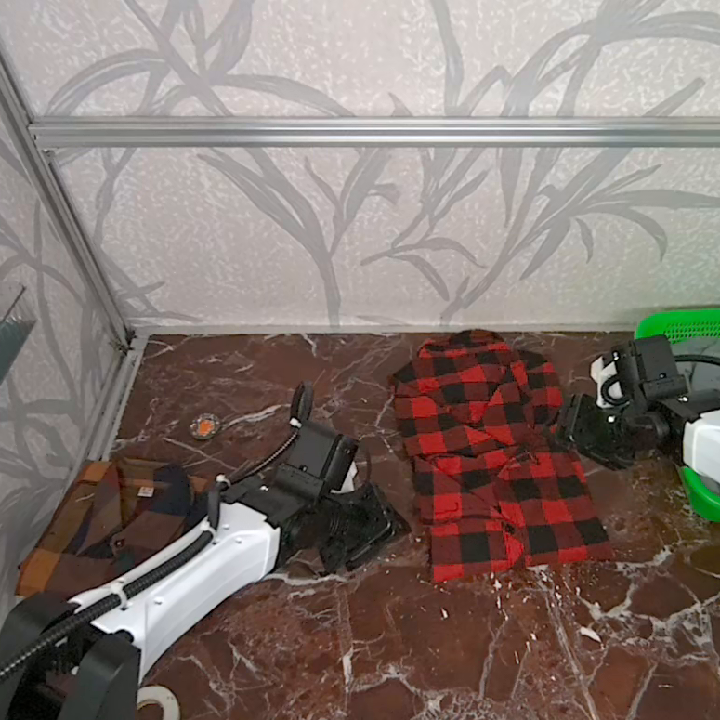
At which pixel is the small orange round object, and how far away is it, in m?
(202, 426), 1.109 m
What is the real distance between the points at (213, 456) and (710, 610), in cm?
75.8
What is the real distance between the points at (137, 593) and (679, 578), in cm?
73.6
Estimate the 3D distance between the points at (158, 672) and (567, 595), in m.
0.54
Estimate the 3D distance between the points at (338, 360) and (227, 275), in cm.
24.5
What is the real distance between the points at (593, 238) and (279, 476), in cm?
71.3
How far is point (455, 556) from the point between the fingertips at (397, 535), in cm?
10.3
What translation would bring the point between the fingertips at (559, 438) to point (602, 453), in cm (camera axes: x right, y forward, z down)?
3.4, -9.6, 1.3
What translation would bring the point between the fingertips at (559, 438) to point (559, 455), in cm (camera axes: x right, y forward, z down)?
2.0, 9.6, 3.3
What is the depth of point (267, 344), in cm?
123.8
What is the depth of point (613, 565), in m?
0.96
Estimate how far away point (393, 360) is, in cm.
121.2
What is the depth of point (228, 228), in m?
1.12
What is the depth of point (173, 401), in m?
1.15
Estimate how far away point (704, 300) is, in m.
1.25
